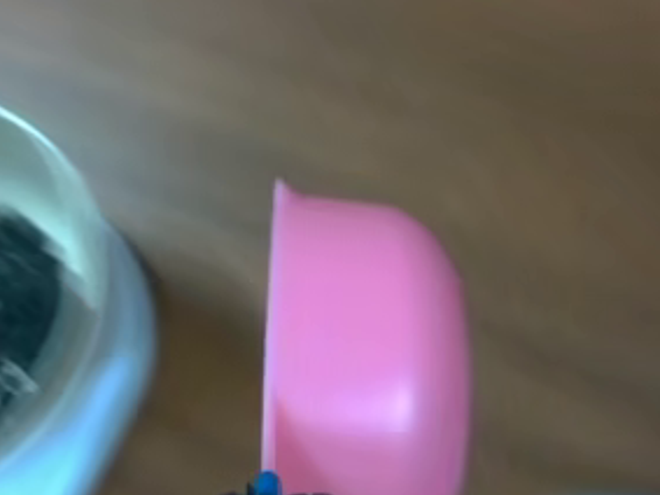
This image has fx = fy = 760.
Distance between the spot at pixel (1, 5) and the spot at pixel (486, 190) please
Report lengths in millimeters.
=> About 307 mm.
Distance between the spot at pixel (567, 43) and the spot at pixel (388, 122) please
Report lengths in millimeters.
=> About 107 mm.
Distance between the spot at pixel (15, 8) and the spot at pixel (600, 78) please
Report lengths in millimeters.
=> About 338 mm.
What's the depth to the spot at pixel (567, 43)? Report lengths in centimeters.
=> Somewhere near 41.5 cm.
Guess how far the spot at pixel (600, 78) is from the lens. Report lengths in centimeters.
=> It's roughly 40.6 cm from the lens.
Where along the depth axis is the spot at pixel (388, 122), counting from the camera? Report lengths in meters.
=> 0.403 m.
